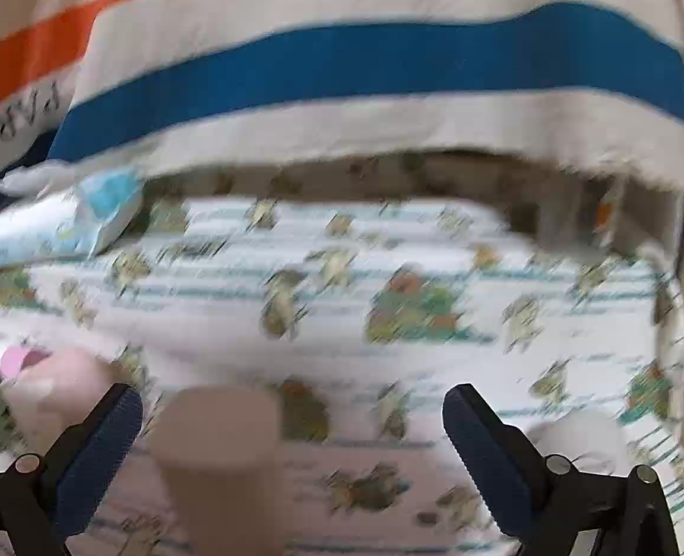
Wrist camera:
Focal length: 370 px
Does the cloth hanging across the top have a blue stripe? Yes, it does.
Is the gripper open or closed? The gripper is open.
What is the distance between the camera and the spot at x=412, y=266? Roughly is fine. 263 mm
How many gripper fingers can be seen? Two gripper fingers can be seen.
